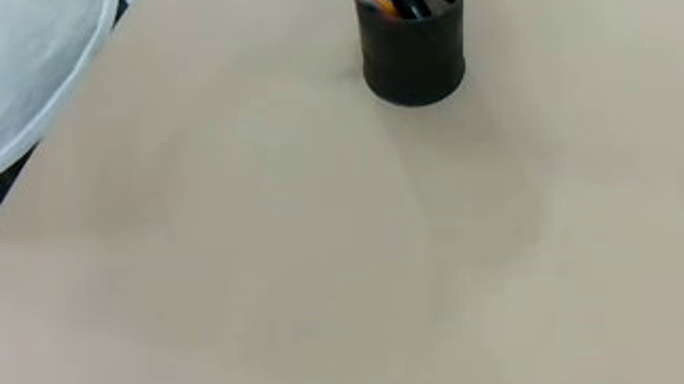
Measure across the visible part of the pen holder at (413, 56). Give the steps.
Physical size ≈ 7.3 cm
Opposite edges: (359, 21), (461, 23)
Size in pixels = √((461 - 359)² + (23 - 21)²) = 102 px
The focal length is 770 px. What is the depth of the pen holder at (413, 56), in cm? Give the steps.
Depth = focal length · physical size / size in pixels = 770 · 7.3 / 102 = 55.1 cm
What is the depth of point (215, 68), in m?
0.64
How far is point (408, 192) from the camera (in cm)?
55.9
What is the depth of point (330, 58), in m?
0.63
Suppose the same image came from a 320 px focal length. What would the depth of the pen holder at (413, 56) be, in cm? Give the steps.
Depth = focal length · physical size / size in pixels = 320 · 7.3 / 102 = 22.9 cm
